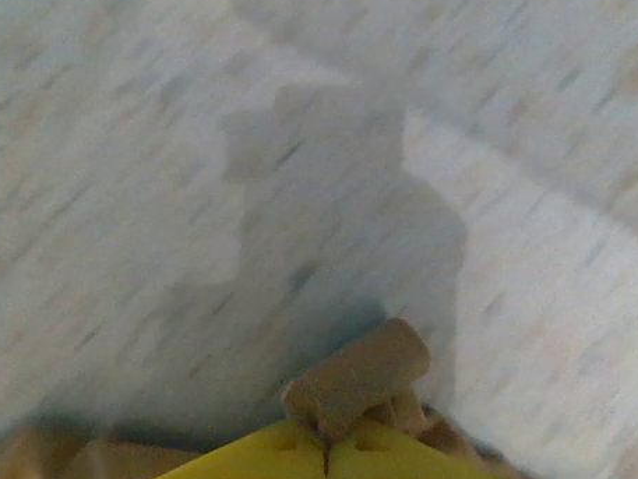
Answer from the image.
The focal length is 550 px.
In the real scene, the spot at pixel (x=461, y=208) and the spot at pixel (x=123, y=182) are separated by 6 centimeters, point to point.
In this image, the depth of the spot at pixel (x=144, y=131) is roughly 9 centimeters.
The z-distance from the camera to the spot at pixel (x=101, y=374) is 9 centimeters.
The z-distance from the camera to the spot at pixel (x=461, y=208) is 9 centimeters.
